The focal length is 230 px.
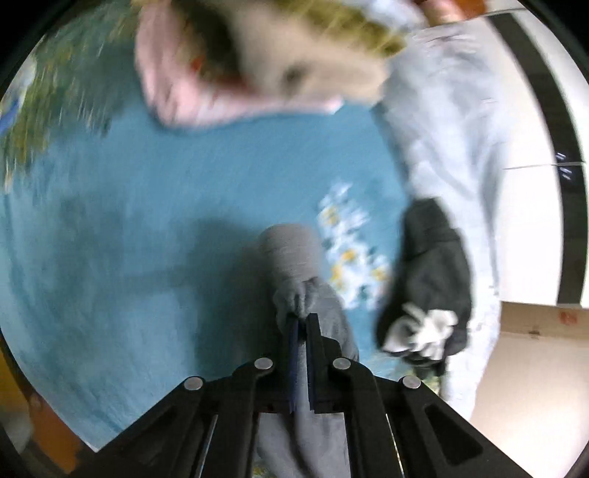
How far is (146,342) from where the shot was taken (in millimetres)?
181

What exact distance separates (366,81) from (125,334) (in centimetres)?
35.0

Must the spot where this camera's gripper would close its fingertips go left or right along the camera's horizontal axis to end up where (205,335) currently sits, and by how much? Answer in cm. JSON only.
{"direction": "left", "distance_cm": 9.8}

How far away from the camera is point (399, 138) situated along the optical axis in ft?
1.306

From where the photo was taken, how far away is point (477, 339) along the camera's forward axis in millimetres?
653

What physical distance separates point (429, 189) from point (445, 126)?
16.6 centimetres

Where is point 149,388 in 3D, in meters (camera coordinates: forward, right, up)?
(0.174, -0.159, -0.144)

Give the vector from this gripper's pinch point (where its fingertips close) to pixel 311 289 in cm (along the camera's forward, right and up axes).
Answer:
(0.4, 0.9, 1.4)

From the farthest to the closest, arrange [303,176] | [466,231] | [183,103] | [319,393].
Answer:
[466,231] → [303,176] → [183,103] → [319,393]

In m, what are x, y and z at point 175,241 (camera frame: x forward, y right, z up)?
(0.207, -0.124, 0.014)

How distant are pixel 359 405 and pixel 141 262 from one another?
0.221 metres

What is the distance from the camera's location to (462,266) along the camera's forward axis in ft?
1.374

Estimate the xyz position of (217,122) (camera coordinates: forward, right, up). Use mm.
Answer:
(224, -95, 157)

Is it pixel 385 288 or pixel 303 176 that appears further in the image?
pixel 385 288

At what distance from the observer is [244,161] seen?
9.72 inches

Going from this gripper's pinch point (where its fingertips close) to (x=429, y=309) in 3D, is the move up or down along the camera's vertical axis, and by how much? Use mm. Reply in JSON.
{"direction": "down", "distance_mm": 61}

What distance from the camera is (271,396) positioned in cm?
6.3

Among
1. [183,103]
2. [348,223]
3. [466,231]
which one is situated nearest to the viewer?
[183,103]

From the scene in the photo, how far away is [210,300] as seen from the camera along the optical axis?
0.224m

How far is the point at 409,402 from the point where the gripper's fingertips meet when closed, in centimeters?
8.6

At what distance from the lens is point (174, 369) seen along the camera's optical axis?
0.194m

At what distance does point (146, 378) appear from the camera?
0.573ft

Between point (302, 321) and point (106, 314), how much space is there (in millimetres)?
197

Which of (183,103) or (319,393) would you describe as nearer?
(319,393)

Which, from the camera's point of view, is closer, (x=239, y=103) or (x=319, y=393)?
(x=319, y=393)

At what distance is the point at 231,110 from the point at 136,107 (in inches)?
4.78

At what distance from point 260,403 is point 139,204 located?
0.712 ft
